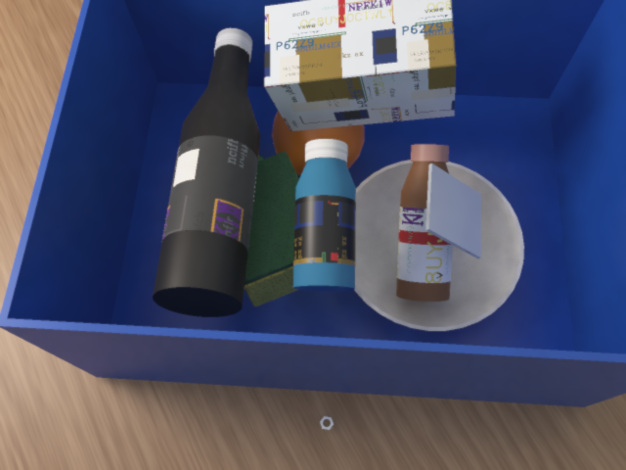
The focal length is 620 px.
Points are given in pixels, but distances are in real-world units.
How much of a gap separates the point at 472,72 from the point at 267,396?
34.8 centimetres

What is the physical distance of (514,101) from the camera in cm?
61.0

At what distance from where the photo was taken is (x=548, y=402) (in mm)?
490

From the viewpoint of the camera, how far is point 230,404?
1.658 feet

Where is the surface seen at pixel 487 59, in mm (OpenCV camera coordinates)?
(159, -160, 563)

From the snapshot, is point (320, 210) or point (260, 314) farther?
point (260, 314)

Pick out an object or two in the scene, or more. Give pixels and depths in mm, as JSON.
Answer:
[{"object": "bottle", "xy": [325, 219], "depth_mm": 410}, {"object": "box", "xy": [360, 62], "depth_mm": 426}, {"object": "tile", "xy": [454, 211], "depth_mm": 478}]

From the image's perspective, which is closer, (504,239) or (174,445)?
(174,445)

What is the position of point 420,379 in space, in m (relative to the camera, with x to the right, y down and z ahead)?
(0.075, 0.101, 0.431)

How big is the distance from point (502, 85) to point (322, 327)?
0.955 ft

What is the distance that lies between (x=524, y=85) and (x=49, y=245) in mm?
446

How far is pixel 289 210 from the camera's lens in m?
0.47

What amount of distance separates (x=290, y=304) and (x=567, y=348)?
0.23m

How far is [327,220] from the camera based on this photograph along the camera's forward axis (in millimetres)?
409

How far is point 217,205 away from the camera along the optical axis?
0.42m

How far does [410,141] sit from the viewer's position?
1.951 feet

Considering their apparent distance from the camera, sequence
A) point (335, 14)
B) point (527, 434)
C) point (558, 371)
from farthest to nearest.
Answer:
point (527, 434)
point (335, 14)
point (558, 371)

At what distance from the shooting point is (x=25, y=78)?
25.01 inches
